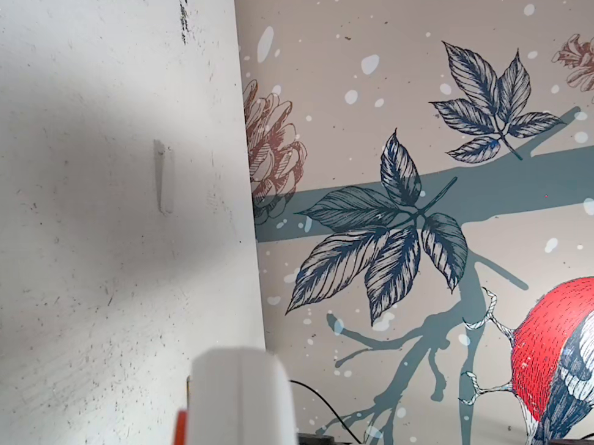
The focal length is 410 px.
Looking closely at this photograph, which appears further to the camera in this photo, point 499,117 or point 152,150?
point 499,117

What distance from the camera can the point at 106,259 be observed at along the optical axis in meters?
0.279

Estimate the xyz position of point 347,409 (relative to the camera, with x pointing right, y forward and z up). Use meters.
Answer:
(0.091, 0.817, -0.340)

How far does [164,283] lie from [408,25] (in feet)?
2.122

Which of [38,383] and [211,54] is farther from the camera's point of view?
[211,54]

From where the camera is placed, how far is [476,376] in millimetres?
783

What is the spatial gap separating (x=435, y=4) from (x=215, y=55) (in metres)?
0.410

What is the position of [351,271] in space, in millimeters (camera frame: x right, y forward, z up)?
(94, 810, -88)

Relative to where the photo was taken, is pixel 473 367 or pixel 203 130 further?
pixel 473 367

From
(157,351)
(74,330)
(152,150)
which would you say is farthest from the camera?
(152,150)

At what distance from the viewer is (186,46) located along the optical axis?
1.616ft

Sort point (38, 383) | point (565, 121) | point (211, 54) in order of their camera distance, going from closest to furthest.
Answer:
point (38, 383), point (211, 54), point (565, 121)

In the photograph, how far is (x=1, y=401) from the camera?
17.6 cm

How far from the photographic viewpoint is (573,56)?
0.759 meters

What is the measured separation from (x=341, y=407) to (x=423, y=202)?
39.4 cm

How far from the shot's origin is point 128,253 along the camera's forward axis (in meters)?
0.309

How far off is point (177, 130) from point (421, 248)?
0.511m

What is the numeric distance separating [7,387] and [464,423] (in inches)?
31.24

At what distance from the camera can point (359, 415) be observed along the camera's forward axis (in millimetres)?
814

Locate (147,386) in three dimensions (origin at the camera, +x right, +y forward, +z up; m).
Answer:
(-0.125, 0.319, -0.126)

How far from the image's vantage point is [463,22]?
2.566 ft

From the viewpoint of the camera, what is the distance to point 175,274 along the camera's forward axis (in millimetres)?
397
